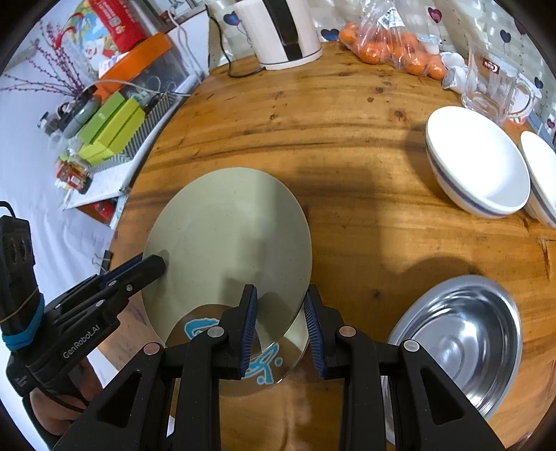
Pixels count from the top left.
Which sits in front relative to the camera, the point at (321, 178) or the point at (179, 175)? Answer: point at (321, 178)
How far back from the lens is the point at (313, 117)? [cm] Number only. Answer: 24.5
distance the point at (284, 195) and the point at (321, 178)
[cm] Number only. Answer: 8.4
